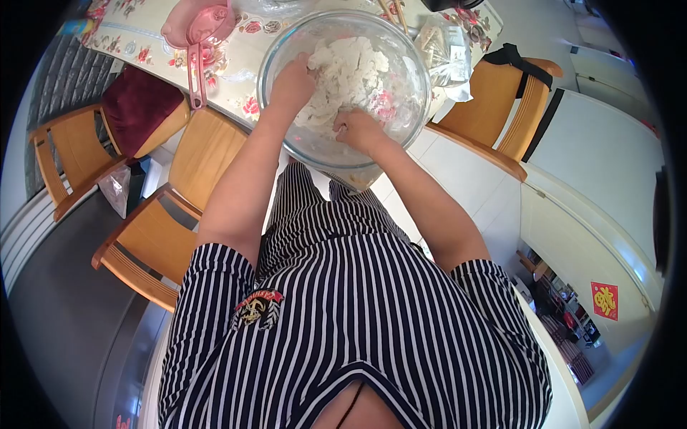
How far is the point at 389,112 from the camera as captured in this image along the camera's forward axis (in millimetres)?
430

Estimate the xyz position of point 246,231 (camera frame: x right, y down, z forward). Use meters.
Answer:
(-0.103, 0.011, 0.242)

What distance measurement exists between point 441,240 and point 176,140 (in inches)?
52.73

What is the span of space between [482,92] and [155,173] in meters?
1.553

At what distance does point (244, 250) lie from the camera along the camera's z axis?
24.2 cm

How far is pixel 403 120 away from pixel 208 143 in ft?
2.238

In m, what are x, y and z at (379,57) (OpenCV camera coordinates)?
(0.090, -0.327, 0.339)

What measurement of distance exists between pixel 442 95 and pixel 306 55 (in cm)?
33.8

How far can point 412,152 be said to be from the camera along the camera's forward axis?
1.250 meters

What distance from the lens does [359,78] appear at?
357 mm

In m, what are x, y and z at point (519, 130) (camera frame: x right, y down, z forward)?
(0.469, -0.232, 0.371)

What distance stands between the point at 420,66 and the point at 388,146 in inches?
6.93

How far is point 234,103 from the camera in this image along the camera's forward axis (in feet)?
1.264

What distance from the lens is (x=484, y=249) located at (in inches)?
9.83

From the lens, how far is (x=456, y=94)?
1.392 ft

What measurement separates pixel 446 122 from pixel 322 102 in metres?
0.492

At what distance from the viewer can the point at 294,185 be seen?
68.5 cm

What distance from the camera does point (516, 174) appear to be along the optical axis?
1.232 feet
